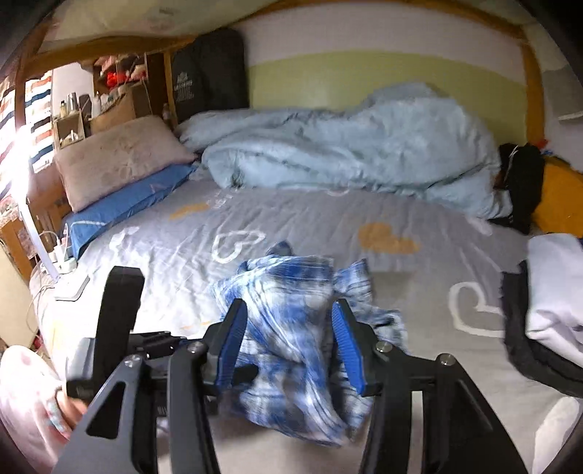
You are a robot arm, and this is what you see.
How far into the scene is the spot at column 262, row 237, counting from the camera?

~487 mm

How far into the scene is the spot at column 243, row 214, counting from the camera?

~587 mm

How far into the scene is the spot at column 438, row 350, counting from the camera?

~206 mm

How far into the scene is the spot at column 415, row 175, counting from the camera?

~508 mm

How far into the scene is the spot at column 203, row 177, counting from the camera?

~882 mm

